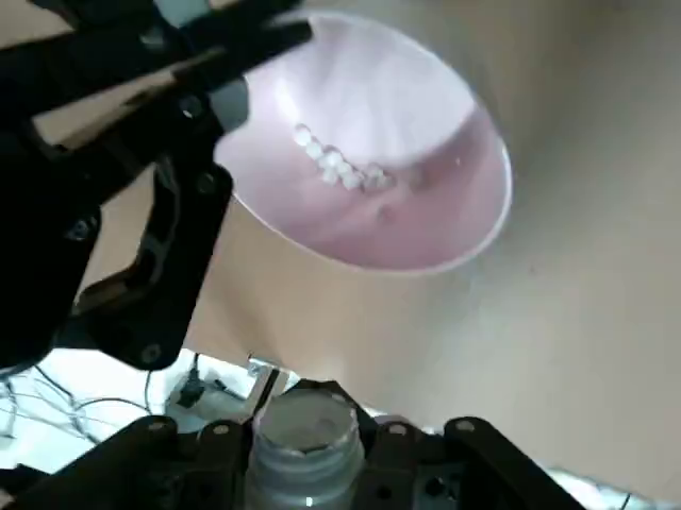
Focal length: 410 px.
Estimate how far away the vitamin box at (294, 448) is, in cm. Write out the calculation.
Physical size: about 2.7 cm
Opposite edges: (251, 448), (363, 448)
Apparent size = 363 - 251 = 112 px
Depth = focal length * physical size / apparent size = 410 * 2.7 / 112 = 9.9 cm
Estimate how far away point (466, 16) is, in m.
0.294
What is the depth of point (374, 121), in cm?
20.1
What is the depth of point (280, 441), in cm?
9.9
